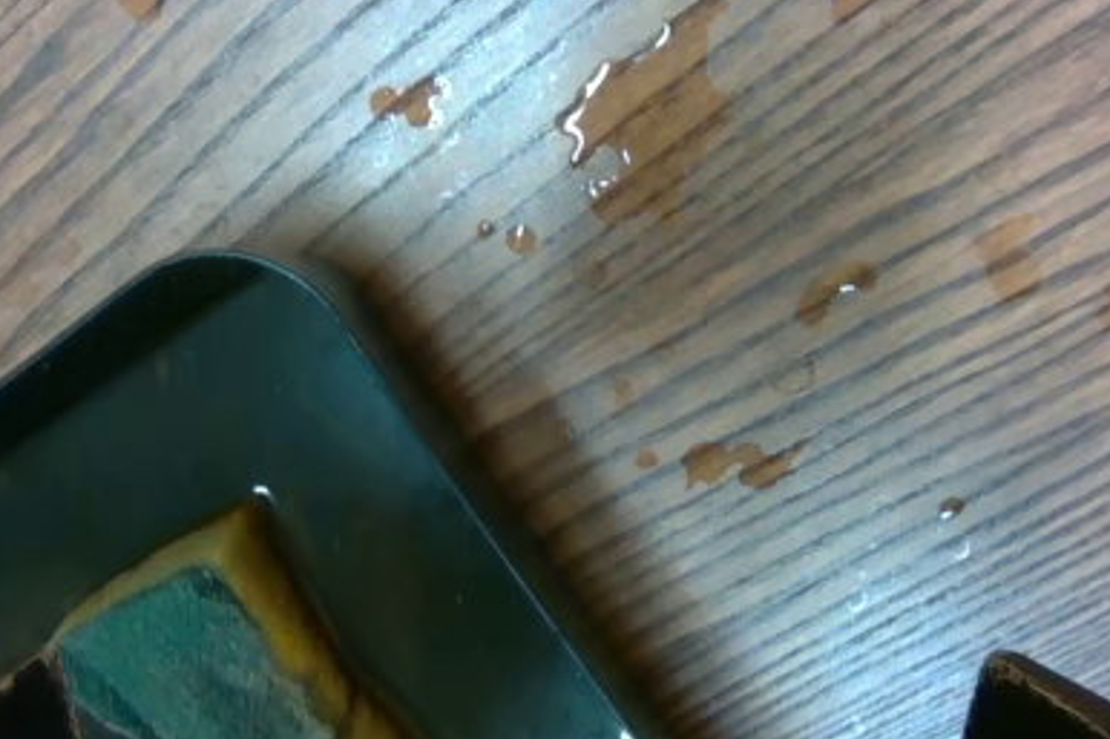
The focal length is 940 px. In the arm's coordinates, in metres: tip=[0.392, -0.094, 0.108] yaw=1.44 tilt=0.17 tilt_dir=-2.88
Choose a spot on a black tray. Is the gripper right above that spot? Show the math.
Black tray: at (35, 536)
Spot straight below the gripper: (552, 380)
Gap right in the picture ≈ -0.125 m
Gap up in the picture ≈ -0.043 m
Picture right, in the arm's axes = (cos(yaw), sin(yaw)) = (cos(1.44), sin(1.44)) = (0.130, 0.991)
Picture up, in the arm's axes = (-sin(yaw), cos(yaw)) = (-0.991, 0.130)
Move = gap right × picture right + gap up × picture up = -0.125 × (0.130, 0.991) + (-0.043) × (-0.991, 0.130) = (0.026, -0.129) m
Target = tip + move = (0.392, -0.094) + (0.026, -0.129) = (0.418, -0.223) m
Distance to move = √(0.026² + (-0.129)²) = 0.132 m
Lined up (within 0.02 m)? 0.132 ≥ 0.02, so no
